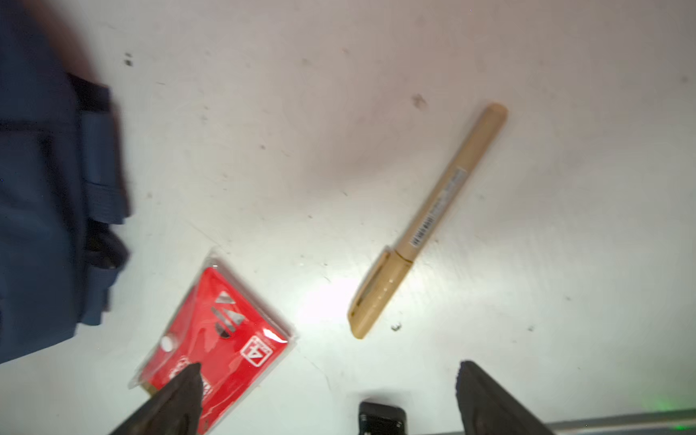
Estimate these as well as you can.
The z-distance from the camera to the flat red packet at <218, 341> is 196mm.
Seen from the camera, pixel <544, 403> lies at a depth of 171mm.
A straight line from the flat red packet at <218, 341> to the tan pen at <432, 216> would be 173mm long.
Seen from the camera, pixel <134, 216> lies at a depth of 206mm.
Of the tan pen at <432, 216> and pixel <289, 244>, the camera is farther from pixel <289, 244>.
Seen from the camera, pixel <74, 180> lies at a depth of 167mm.
